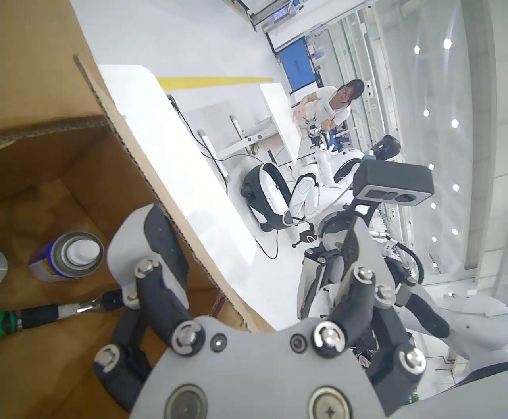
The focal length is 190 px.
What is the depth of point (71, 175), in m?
0.224
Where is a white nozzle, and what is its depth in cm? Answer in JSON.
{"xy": [83, 252], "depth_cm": 15.9}
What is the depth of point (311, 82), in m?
6.079
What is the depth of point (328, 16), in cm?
476.8
